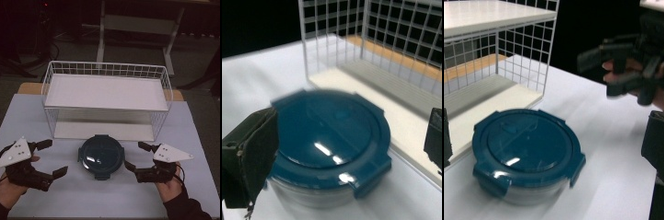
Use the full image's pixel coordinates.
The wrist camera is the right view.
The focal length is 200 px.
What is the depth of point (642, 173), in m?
0.33
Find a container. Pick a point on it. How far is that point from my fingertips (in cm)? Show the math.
Where the fingertips would meet: at (544, 123), depth ≈ 11.4 cm
Container: at (527, 148), depth ≈ 25.9 cm
Forward = object depth − fingertip depth = 25.9 − 11.4 = 14.5 cm
Right of the fingertips ≈ -0.9 cm
Down from the fingertips ≈ 4.3 cm
Total distance = √(forward² + right² + down²) = √(14.5² + (-0.9)² + 4.3²) = 15.2 cm
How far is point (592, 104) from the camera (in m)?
0.50
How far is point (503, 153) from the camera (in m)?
0.25
